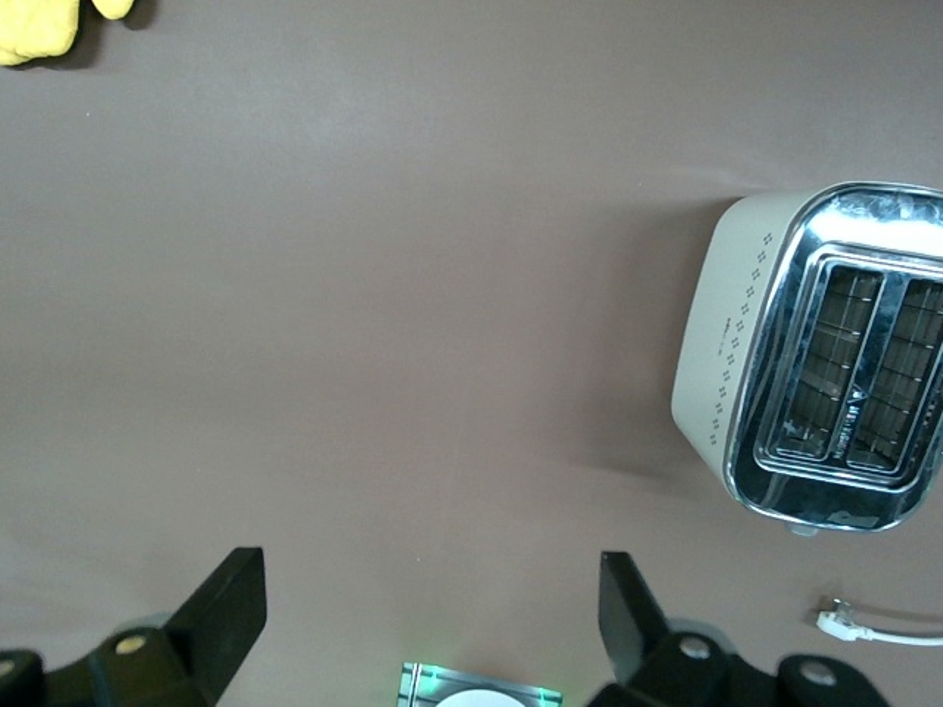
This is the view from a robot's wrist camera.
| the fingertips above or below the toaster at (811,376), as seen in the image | Below |
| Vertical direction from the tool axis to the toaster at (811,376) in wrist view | Up |
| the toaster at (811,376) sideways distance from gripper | Right by 10.5 inches |
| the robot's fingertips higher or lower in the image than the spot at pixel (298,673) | Higher |
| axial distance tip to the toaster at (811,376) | 10.4 inches |
